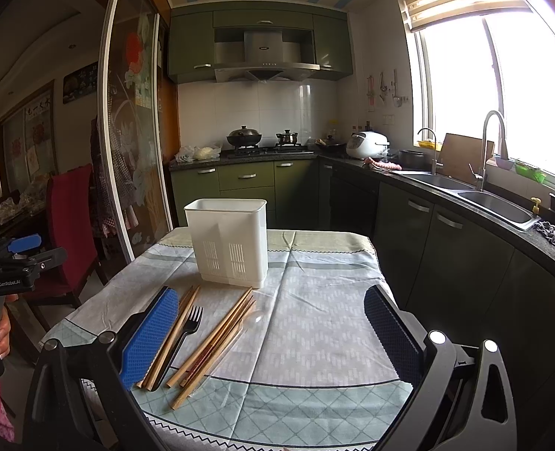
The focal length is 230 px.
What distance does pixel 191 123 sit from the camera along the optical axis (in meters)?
2.064

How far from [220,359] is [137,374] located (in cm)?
24.7

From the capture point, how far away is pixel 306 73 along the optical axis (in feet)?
6.014

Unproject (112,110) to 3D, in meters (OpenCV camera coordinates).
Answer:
(-0.762, -0.540, 0.760)

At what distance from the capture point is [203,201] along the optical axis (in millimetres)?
436

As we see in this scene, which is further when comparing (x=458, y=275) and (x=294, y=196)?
(x=294, y=196)

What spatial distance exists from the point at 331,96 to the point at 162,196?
205.2cm

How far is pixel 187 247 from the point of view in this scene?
0.581m

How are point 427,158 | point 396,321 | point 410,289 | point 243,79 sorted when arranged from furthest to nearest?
1. point 243,79
2. point 427,158
3. point 410,289
4. point 396,321

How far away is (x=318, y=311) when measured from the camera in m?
0.361

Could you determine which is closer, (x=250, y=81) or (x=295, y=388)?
(x=295, y=388)

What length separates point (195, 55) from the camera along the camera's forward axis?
58.74 inches

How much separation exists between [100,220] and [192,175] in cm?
84.1

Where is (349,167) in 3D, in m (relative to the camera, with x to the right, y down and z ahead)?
(0.469, -0.372, 1.394)

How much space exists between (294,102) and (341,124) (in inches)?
22.09

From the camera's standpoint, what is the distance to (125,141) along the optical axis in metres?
0.934

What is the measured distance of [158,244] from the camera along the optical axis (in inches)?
23.46

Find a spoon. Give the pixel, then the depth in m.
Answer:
[250, 321], 0.344 m
